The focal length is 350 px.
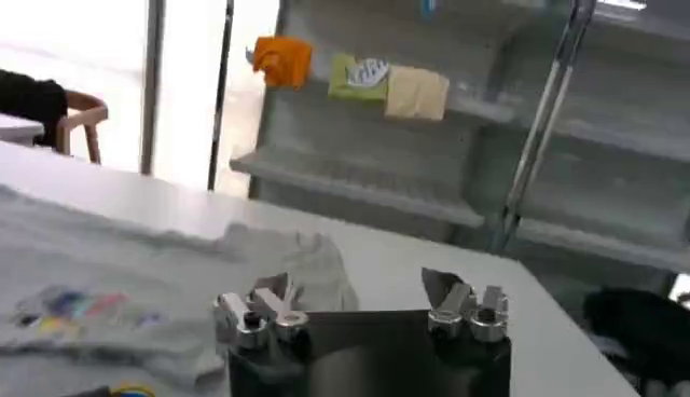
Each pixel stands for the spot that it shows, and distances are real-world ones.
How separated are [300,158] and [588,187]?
126.6 cm

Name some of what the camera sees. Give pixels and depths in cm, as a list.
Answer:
- shirt (130,281): 36.9 cm

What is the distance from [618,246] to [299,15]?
1.507 m

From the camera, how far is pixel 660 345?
1.124 metres

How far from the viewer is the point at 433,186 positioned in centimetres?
149.2

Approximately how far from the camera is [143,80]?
1.789m

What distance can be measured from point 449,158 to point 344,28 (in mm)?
702

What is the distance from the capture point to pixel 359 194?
120.7 cm

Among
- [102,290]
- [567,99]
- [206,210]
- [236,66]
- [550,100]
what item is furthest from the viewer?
[236,66]

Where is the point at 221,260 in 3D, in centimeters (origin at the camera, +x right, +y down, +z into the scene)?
(-16.1, 7.3, 44.8)

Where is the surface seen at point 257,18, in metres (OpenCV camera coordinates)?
(-0.425, -0.864, 1.637)

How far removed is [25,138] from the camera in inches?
34.40

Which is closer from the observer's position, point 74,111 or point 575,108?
point 575,108

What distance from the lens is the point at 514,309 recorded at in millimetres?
498

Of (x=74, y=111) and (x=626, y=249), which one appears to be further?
(x=74, y=111)

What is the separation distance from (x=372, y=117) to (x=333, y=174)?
0.348m

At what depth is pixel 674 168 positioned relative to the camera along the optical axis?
58.94 inches

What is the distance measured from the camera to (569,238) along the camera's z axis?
1217 mm
